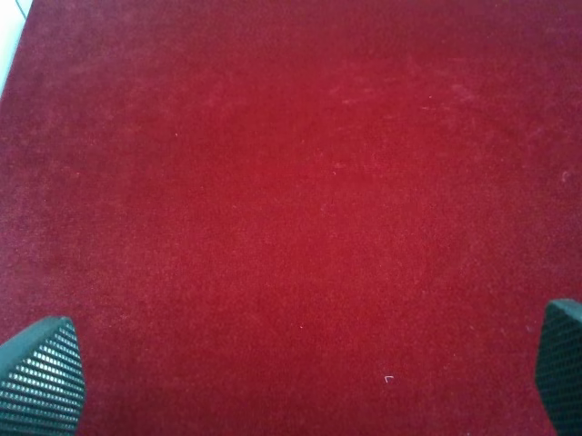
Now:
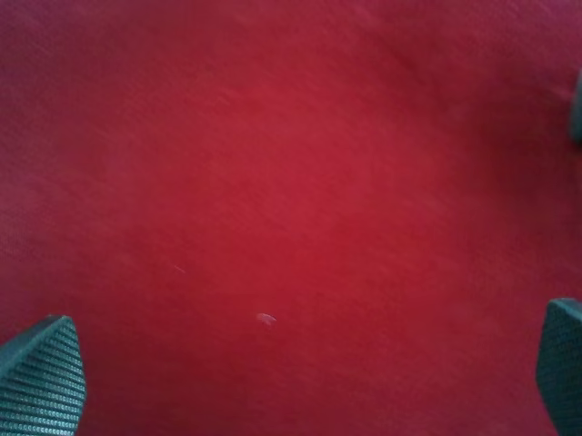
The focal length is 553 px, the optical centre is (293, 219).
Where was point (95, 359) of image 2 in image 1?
[243, 412]
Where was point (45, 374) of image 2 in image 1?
on the gripper
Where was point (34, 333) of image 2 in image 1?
on the gripper
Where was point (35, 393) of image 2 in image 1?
on the gripper
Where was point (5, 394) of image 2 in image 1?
on the gripper
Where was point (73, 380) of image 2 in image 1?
on the gripper
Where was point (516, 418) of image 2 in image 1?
out of view
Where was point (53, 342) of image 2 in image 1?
on the gripper
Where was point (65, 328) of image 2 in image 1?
on the gripper
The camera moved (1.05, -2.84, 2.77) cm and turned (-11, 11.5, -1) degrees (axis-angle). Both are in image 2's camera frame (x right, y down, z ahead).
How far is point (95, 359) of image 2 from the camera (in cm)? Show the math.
In image 1: (243, 412)
Lens distortion: small
Corrected for the turn = (243, 412) rotated by (11, -11.5, 1) degrees = (130, 302)
Shift in y = 302 - 359 = -57 px
Pixels from centre = 302 - 219 = 83 px
Depth = (focal length * move down - pixels from centre * move ahead) / shift = (553 * (-2.84) - 83 * 2.77) / (-57) = (-1570.52 - 229.91) / (-57) = -1800.43 / (-57) = 31.6 cm
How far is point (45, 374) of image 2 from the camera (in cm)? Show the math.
In image 1: it moves with the camera, so can't triangulate
Depth ≈ 10.5 cm
